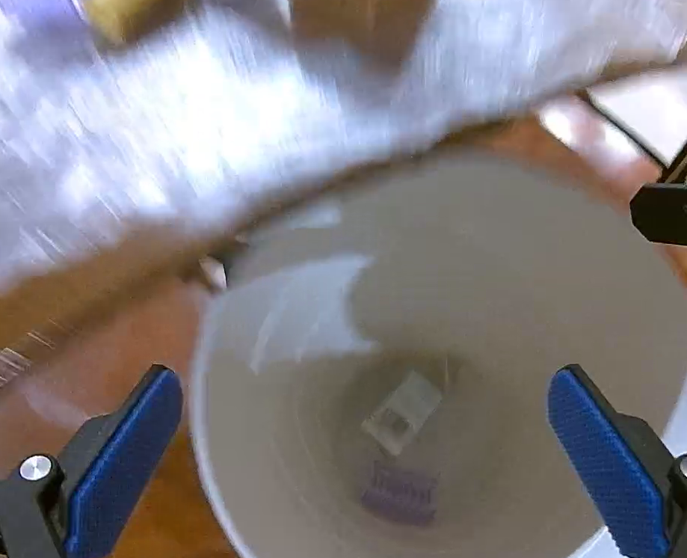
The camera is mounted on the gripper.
Measured from the camera, the medicine box at (401, 411) is 40.2 centimetres away.
Along the camera's viewing axis, the purple hair roller at (398, 493) is 37.6 centimetres out.
The distance from the camera to the spot at pixel (253, 48) comes out to 15.0 centimetres.
The spot at pixel (423, 40) lies at roughly 15.2 centimetres from the camera.
Of the two, the spot at pixel (7, 40) and the spot at pixel (631, 141), the one nearest the camera is the spot at pixel (7, 40).
As the crow flies, the medicine box at (401, 411) to the purple hair roller at (398, 493) is 7.6 centimetres.
Relative to the spot at pixel (581, 428), the spot at pixel (484, 387) is further back by 30.6 centimetres.
